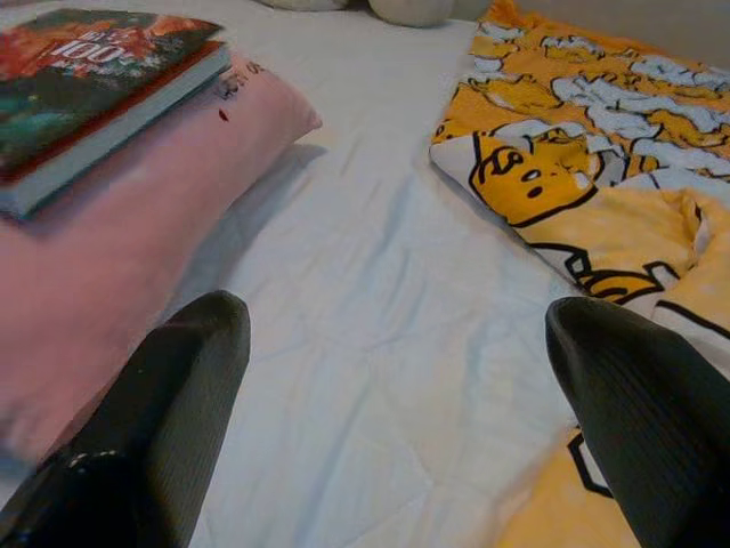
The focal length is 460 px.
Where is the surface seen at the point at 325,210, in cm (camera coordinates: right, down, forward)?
(-3.5, -5.5, 43.1)

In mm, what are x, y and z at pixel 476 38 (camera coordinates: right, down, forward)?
(228, -468, 936)

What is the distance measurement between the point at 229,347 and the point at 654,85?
0.964 m

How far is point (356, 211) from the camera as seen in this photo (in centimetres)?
43.5

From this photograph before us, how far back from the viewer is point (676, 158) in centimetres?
56.3

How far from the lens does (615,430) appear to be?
7.7 cm

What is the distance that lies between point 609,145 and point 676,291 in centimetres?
32.4

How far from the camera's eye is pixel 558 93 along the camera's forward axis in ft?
2.382

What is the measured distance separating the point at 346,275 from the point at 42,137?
8.23 inches

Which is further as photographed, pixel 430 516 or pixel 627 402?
pixel 430 516

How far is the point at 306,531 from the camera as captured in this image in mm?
228

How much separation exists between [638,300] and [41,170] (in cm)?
37.3

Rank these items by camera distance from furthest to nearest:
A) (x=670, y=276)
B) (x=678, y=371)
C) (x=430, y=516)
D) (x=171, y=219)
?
(x=670, y=276) > (x=171, y=219) > (x=430, y=516) > (x=678, y=371)

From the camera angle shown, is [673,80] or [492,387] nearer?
[492,387]

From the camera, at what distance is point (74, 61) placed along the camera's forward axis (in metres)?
0.296

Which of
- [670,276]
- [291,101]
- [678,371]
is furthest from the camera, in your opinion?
[291,101]

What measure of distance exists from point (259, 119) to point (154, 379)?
351mm

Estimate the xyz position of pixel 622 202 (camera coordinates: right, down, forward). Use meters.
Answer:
(0.223, -0.058, 0.399)

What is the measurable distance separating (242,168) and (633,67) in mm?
863

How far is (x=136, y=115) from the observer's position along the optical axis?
0.274m

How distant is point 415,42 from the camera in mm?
894

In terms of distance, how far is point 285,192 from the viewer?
1.468ft

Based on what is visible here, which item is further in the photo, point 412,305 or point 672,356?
point 412,305
